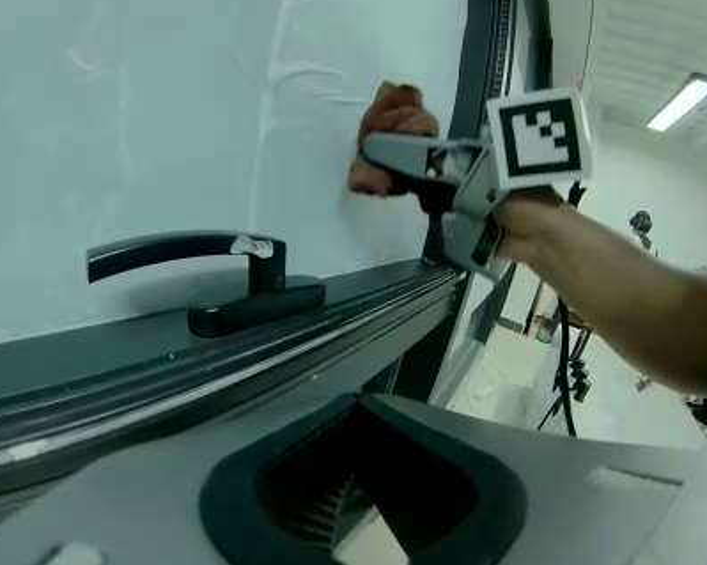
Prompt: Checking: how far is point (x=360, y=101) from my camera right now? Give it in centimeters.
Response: About 26.1 cm.

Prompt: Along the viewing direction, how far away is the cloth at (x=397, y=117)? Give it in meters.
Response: 0.223 m, roughly.

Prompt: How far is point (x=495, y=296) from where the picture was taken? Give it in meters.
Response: 2.173 m, roughly.

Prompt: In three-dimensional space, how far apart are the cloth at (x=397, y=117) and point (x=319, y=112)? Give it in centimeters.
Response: The distance is about 7.4 cm.

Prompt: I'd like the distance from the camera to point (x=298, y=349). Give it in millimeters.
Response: It's roughly 193 mm from the lens.

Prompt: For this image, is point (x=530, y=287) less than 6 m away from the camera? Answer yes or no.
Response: yes

